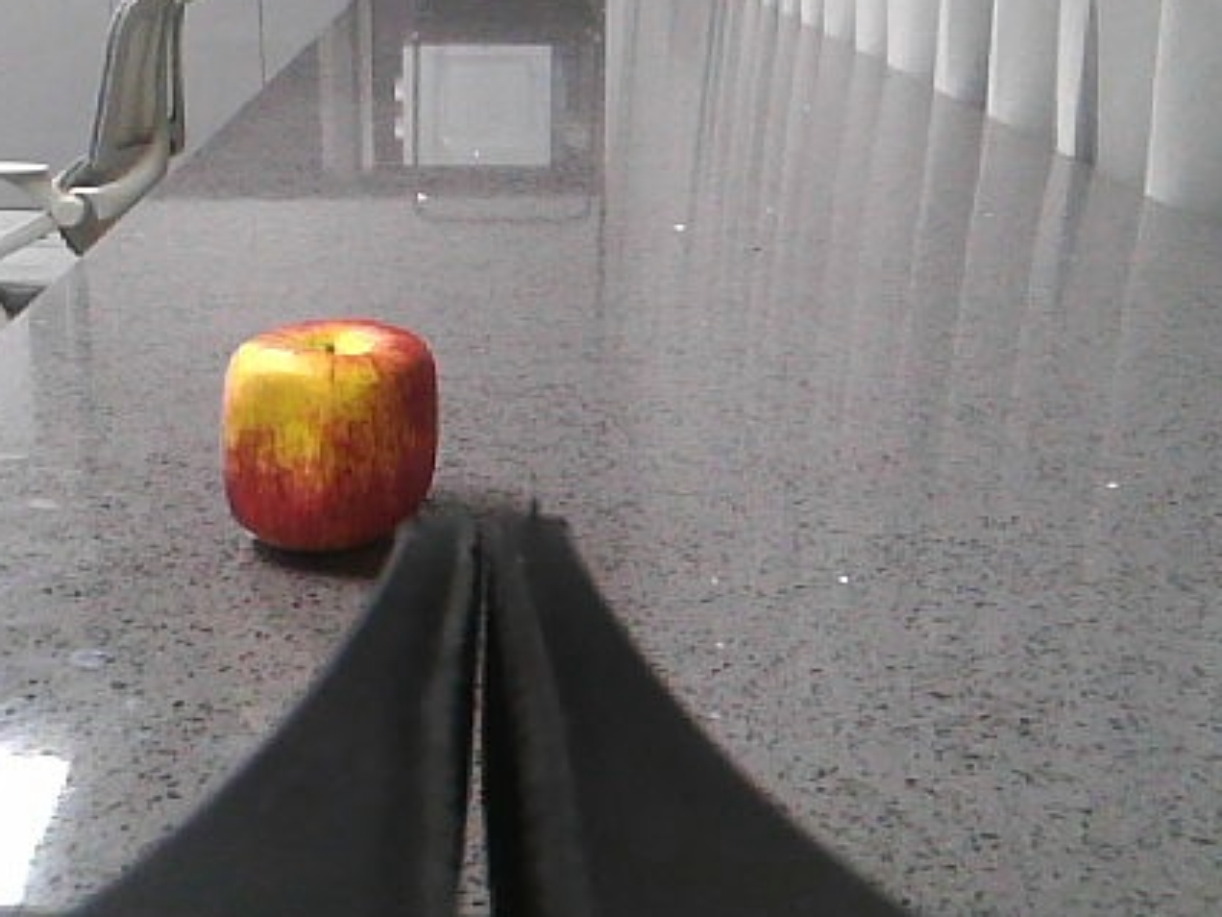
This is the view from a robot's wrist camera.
- the apple at (329,433) aperture needed (inches): 2.6
- depth reading for the apple at (329,433) (inches): 16.6
